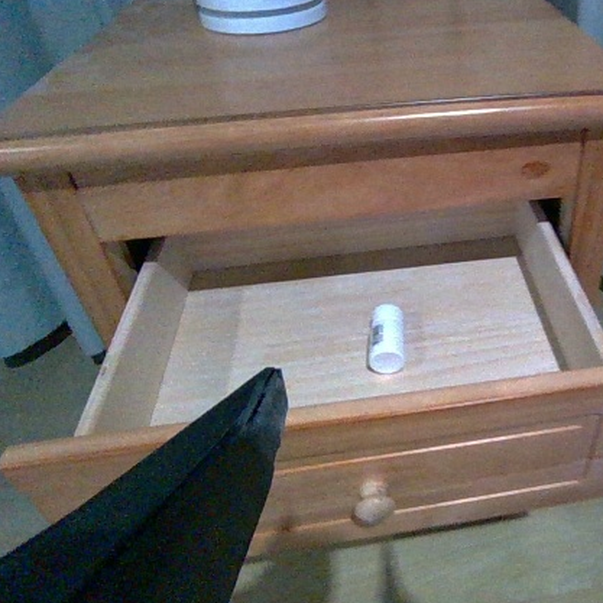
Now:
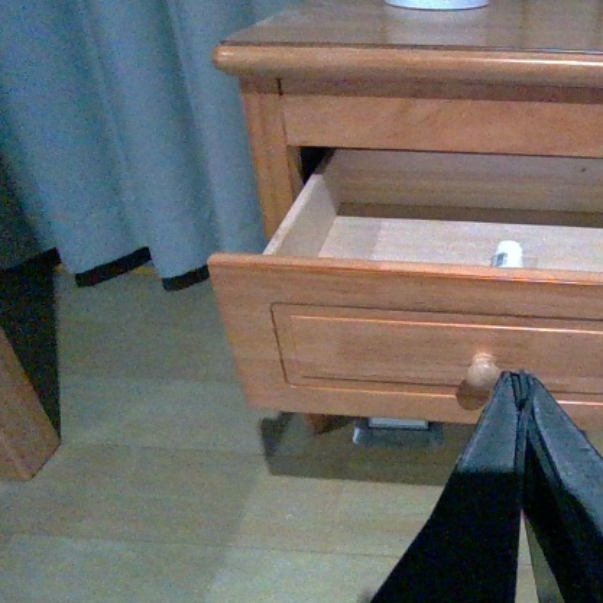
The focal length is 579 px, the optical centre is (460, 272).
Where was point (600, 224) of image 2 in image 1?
[484, 258]
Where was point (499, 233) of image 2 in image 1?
[377, 285]
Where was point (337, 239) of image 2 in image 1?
[192, 325]
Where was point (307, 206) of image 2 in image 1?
[141, 312]
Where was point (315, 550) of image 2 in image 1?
out of view
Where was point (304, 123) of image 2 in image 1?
[116, 216]
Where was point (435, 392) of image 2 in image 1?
[327, 520]
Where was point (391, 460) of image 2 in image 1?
hidden
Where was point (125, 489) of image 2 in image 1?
out of view
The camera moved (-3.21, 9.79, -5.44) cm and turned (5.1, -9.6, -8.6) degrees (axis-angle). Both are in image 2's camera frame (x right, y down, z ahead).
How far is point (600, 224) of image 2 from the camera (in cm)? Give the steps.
Match in image 1: (484, 258)
Lens distortion: small
With the camera's turn undone = (484, 258) rotated by (-5.1, 9.6, 8.6) degrees = (581, 321)
Shift in y = 321 - 224 = 97 px
Pixels from centre = 321 - 272 = 49 px
Depth = (focal length * move down - pixels from centre * move ahead) / shift = (579 * 9.79 - 49 * (-5.44)) / 97 = (5668.41 - (-266.56)) / 97 = 5934.97 / 97 = 61.2 cm
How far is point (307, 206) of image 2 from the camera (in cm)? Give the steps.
Match in image 1: (141, 312)
Lens distortion: small
With the camera's turn undone = (141, 312) rotated by (-5.1, 9.6, 8.6) degrees = (250, 321)
Shift in y = 321 - 206 = 115 px
Pixels from centre = 321 - 272 = 49 px
Depth = (focal length * move down - pixels from centre * move ahead) / shift = (579 * 9.79 - 49 * (-5.44)) / 115 = (5668.41 - (-266.56)) / 115 = 5934.97 / 115 = 51.6 cm
